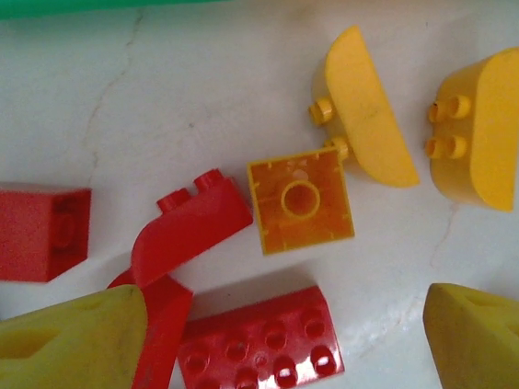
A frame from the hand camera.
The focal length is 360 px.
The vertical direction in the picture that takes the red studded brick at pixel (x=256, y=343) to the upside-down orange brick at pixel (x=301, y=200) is up.
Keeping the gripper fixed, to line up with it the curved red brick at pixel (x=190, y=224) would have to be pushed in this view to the right.
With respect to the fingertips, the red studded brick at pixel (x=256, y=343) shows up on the left side of the frame.
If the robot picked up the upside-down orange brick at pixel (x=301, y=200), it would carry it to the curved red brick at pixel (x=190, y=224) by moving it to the left in the frame.
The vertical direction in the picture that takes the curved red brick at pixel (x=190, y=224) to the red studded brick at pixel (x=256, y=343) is down.
